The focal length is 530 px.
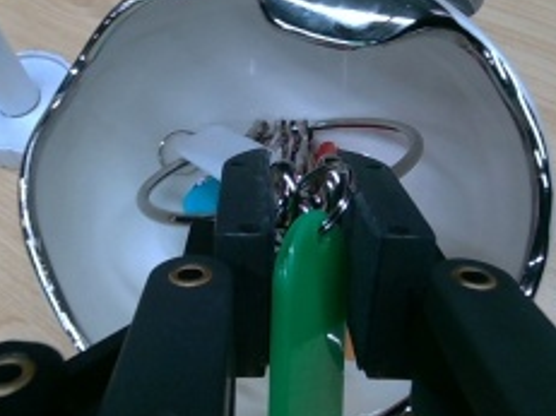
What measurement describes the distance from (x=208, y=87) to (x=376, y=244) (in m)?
0.124

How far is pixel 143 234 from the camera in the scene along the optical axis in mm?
181

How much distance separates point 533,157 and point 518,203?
1.2 cm

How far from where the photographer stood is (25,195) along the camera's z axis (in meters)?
0.132

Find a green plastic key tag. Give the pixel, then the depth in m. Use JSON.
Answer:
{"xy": [306, 342], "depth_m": 0.084}

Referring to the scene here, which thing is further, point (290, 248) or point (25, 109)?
point (25, 109)

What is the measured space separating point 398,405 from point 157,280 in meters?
0.048

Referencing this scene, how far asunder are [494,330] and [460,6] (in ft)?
0.821

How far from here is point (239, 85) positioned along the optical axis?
186mm

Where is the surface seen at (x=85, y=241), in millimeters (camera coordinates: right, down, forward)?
(-58, 10, 157)

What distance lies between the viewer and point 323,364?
88 mm

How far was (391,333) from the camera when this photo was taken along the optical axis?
0.082 m

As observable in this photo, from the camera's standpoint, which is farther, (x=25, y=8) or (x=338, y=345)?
(x=25, y=8)

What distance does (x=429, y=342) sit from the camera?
0.075 metres

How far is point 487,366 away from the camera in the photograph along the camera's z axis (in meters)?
0.058

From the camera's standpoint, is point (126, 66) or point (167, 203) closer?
point (126, 66)

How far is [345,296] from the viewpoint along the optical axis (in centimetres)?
9.2

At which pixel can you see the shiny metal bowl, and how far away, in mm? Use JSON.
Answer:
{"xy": [111, 107], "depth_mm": 160}

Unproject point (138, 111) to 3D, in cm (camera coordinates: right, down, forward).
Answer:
(-4.7, -3.3, 17.4)
